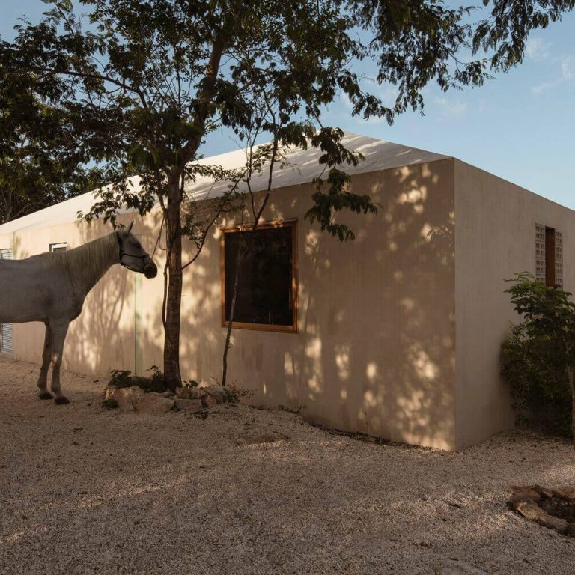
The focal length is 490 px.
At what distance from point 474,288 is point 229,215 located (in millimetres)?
3127

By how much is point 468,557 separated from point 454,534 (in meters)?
0.24

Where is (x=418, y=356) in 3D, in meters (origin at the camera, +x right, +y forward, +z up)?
(1.26, 4.69, -0.66)

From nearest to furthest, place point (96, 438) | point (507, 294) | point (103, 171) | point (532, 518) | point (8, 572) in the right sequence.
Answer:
point (8, 572)
point (532, 518)
point (96, 438)
point (507, 294)
point (103, 171)

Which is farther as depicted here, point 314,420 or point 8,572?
point 314,420

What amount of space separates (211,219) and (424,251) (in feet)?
9.78

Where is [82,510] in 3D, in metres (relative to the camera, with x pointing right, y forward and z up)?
(-1.21, 2.90, -1.32)

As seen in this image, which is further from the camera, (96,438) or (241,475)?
(96,438)

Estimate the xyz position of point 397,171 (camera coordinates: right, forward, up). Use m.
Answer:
(1.09, 4.85, 1.15)

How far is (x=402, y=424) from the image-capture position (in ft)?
15.6

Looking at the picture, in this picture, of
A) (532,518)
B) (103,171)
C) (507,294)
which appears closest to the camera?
(532,518)

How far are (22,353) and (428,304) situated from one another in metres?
9.08

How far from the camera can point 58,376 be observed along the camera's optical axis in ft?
18.7

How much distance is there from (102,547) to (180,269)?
3505mm

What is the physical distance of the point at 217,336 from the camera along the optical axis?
21.2 ft

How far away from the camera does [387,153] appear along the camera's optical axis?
223 inches

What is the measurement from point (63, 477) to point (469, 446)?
11.6 feet

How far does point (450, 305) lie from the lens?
4488 mm

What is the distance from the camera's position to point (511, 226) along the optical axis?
5539 mm

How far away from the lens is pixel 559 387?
16.0 feet

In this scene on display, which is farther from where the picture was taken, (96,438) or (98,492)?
(96,438)

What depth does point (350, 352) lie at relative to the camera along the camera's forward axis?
5.20 m

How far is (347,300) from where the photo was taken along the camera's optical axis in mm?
5227
